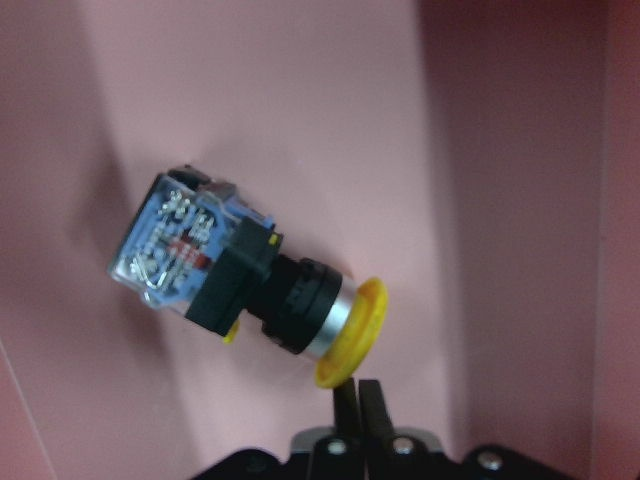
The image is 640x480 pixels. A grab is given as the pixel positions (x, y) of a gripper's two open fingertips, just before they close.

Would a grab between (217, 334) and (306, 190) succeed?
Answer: Yes

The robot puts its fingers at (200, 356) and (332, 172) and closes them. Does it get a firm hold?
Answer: Yes

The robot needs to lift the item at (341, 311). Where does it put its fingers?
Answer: [[196, 360], [329, 159]]

